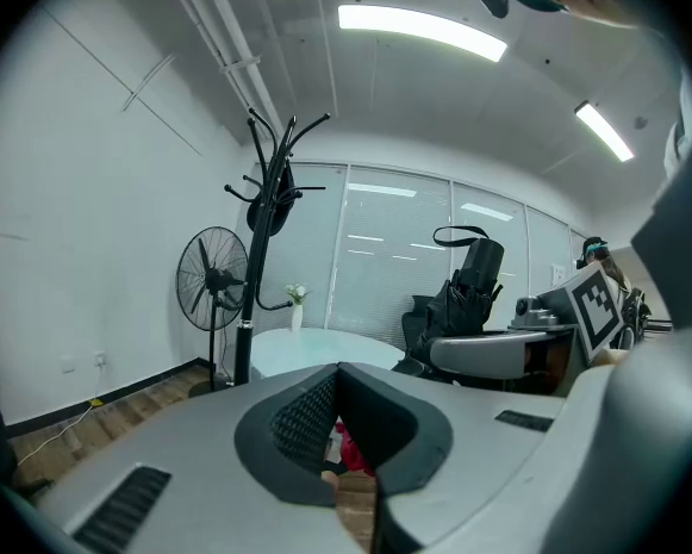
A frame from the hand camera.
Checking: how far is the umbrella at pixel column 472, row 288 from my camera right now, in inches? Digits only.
5.4
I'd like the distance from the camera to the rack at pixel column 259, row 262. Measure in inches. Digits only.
20.3
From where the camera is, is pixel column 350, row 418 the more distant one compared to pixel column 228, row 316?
no
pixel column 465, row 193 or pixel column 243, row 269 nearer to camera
pixel column 243, row 269
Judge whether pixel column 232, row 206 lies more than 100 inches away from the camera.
no
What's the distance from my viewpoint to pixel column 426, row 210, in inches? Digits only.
66.6
